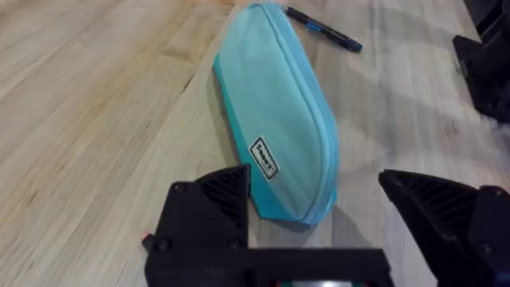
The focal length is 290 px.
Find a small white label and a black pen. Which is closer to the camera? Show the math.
Small white label: pixel (259, 150), depth ≈ 23.3 cm
Black pen: pixel (333, 35), depth ≈ 43.6 cm
Comparison: 23.3 < 43.6
Closer to the camera: small white label
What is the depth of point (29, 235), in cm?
20.5
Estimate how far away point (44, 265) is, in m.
0.197
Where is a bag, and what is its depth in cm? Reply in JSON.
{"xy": [279, 112], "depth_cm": 21.5}
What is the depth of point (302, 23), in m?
0.449
